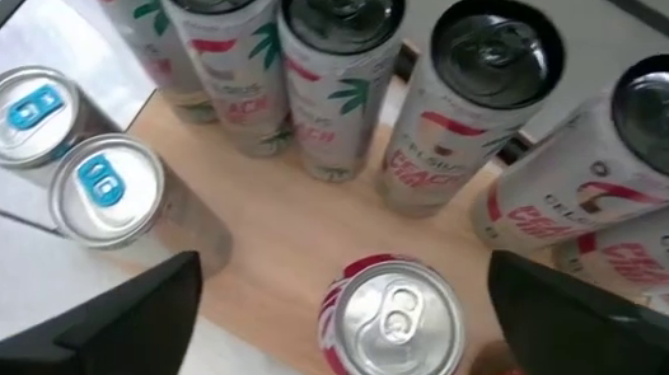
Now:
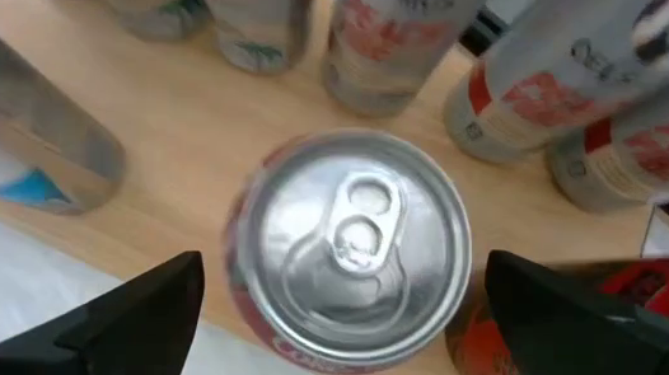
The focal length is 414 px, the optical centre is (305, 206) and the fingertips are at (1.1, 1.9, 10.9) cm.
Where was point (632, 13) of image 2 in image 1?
[574, 187]
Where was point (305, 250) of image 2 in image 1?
[367, 328]
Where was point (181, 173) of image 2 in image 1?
[272, 254]
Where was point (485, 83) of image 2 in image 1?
[496, 202]
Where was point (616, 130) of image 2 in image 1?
[597, 242]
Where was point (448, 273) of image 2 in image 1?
[452, 340]
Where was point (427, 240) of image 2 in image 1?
[438, 323]
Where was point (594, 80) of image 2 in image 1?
[563, 218]
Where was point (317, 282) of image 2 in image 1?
[374, 347]
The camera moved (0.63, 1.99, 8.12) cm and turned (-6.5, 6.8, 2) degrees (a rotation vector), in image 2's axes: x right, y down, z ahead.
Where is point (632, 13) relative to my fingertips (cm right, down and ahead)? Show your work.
Match in image 1: (574, 187)
Lens distortion: small
Corrected for the turn = (574, 187) rotated by (6.5, -6.8, -2) degrees = (510, 134)
Shift in x = 510 - 632 = -122 px
Pixels from centre = 510 - 305 = 205 px
Depth = (focal length × move right - pixels from centre × move ahead) / shift = (414 × 0.63 - 205 × 8.12) / (-122) = (260.82 - 1664.6) / (-122) = -1403.78 / (-122) = 11.5 cm
Right of the camera ≈ 9.2 cm
Down from the camera ≈ -5.5 cm
From the fingertips = (right, down, depth) - fingertips = (9.2, -5.5, 11.5) - (1.1, 1.9, 10.9) = (8.1, -7.4, 0.6) cm
Would the fingertips close on that exact spot? no
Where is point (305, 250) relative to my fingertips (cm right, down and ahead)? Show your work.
Match in image 1: (367, 328)
Lens distortion: small
Corrected for the turn = (367, 328) rotated by (6.5, -6.8, -2) degrees = (320, 276)
Shift in y = 276 - 250 = 26 px
Pixels from centre = 276 - 206 = 70 px
Depth = (focal length × move down - pixels from centre × move ahead) / shift = (414 × 1.99 - 70 × 8.12) / 26 = (823.86 - 568.4) / 26 = 255.46 / 26 = 9.8 cm
Right of the camera = (x - centre x) × depth / focal length = (305 - 305) × 9.8 / 414 = 0.0 cm
Down from the camera = (y - centre y) × depth / focal length = (250 - 206) × 9.8 / 414 = 1.0 cm
From the fingertips = (right, down, depth) - fingertips = (0.0, 1.0, 9.8) - (1.1, 1.9, 10.9) = (-1.1, -0.9, -1.1) cm
Would the fingertips close on that exact spot? maybe
